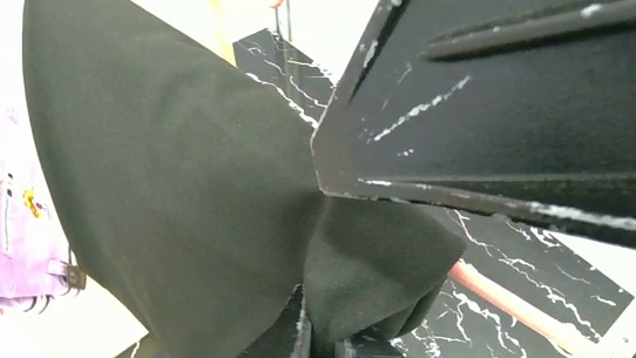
What is the fingertip distance to the black trousers seen at 168,167? In millimeters, please.
Close to 82 mm.
